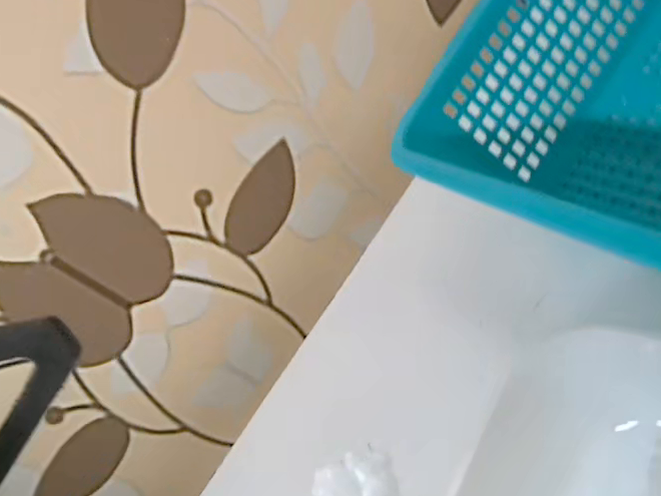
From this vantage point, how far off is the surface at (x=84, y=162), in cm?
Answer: 59.4 cm
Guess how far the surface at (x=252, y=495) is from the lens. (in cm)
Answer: 55.1 cm
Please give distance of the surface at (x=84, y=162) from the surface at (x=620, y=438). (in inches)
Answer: 18.6 in
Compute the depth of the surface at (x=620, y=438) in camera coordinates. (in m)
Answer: 0.325 m
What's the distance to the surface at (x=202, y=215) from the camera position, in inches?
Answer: 25.4 in
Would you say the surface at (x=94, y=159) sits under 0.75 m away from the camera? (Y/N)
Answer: Y
